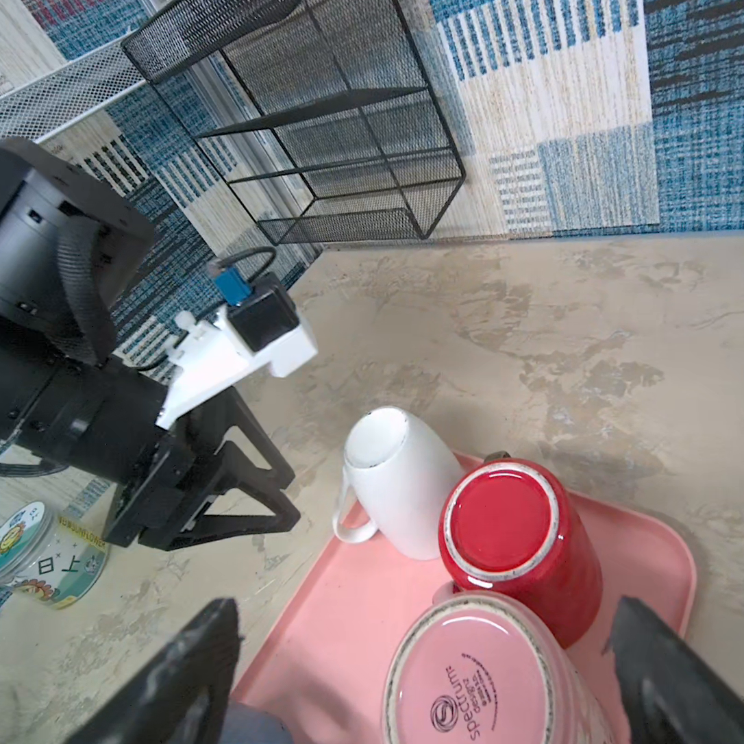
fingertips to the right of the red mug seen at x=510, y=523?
No
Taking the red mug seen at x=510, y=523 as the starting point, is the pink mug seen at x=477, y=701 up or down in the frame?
Down
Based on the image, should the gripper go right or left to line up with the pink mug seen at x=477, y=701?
Right
